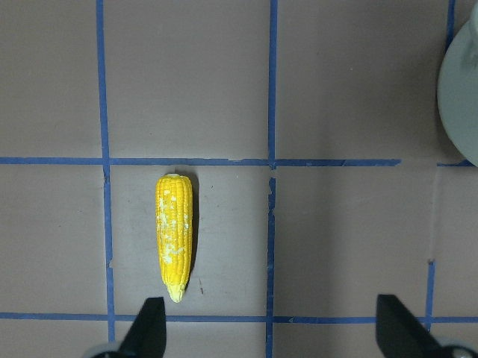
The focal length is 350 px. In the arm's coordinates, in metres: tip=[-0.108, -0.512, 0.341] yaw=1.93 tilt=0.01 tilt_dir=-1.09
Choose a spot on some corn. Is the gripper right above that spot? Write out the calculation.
Corn: at (173, 186)
Where the gripper would land: (251, 195)
Offset right in the image ≈ -0.105 m
Offset up in the image ≈ 0.017 m
Image right, in the arm's axes = (cos(yaw), sin(yaw)) = (cos(1.93), sin(1.93)) = (-0.352, 0.936)
Image up, in the arm's axes = (-sin(yaw), cos(yaw)) = (-0.936, -0.352)
Move = offset right × image right + offset up × image up = -0.105 × (-0.352, 0.936) + 0.017 × (-0.936, -0.352) = (0.021, -0.104) m
Target = tip + move = (-0.108, -0.512) + (0.021, -0.104) = (-0.087, -0.616) m
Distance to move = √(0.021² + (-0.104)²) = 0.106 m
Lined up (within 0.02 m)? 0.106 ≥ 0.02, so no
